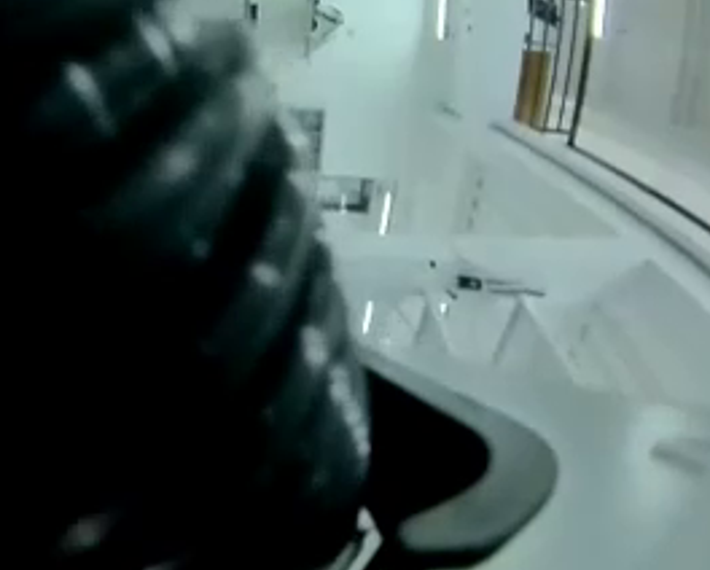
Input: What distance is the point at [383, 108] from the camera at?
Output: 5137 millimetres
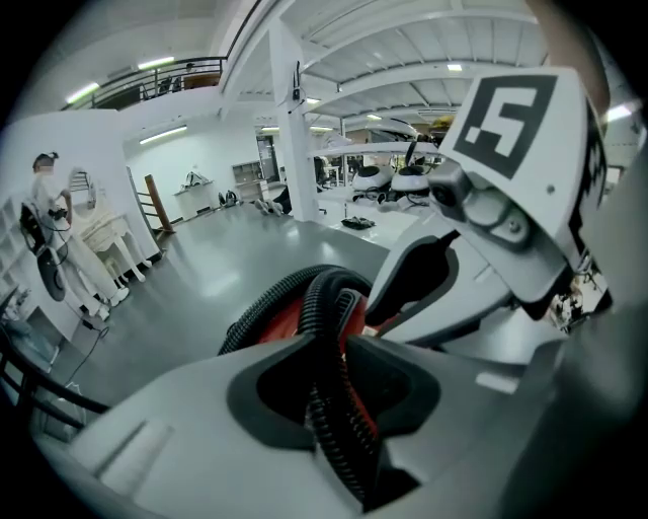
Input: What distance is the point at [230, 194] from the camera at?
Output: 3433 millimetres
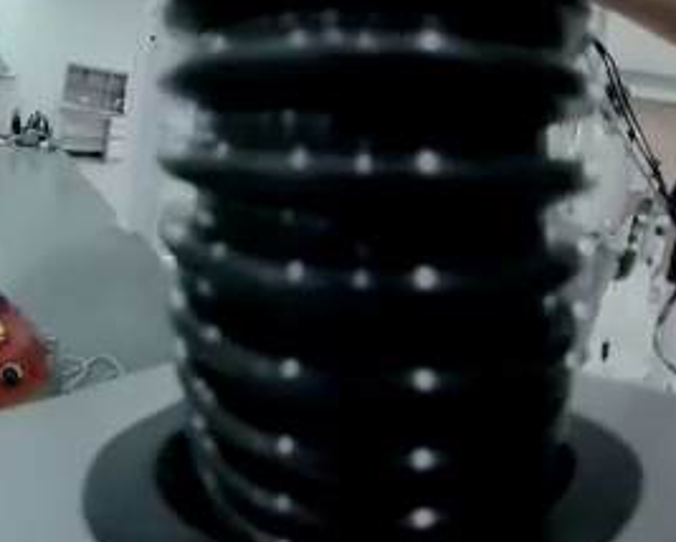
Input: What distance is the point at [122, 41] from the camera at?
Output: 4447 millimetres
